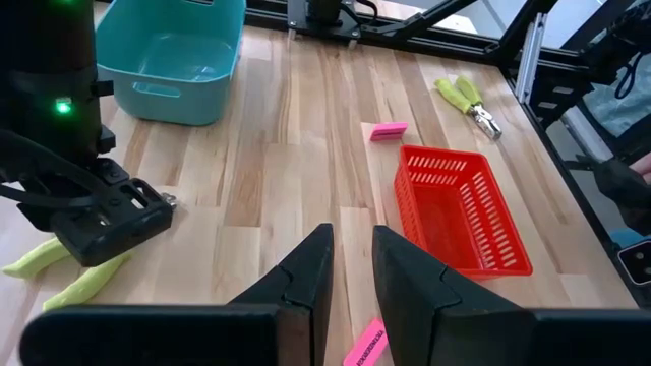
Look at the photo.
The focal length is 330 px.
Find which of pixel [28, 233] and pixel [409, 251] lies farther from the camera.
Pixel [28, 233]

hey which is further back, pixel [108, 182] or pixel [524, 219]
Pixel [524, 219]

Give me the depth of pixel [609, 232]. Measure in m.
0.450 m

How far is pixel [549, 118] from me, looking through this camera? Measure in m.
0.781 m

